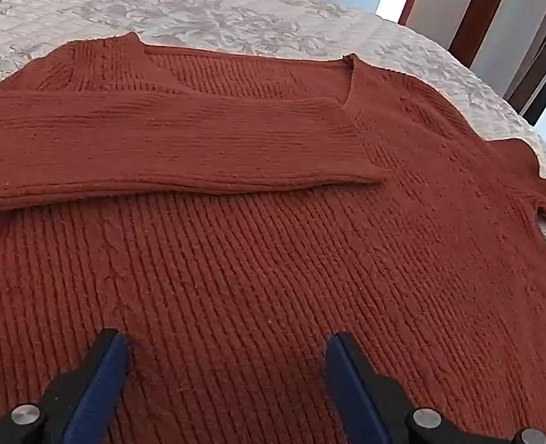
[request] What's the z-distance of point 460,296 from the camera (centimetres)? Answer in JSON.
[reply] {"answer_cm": 16.8}
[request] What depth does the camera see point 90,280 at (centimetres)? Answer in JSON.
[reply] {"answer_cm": 12.1}
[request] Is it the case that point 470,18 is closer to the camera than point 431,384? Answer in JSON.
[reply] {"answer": false}
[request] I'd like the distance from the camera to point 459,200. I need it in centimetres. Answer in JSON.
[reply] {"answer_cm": 22.7}
